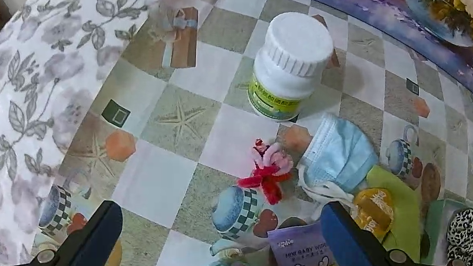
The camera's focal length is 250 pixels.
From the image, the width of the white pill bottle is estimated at 2 in.
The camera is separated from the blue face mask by 9 in.
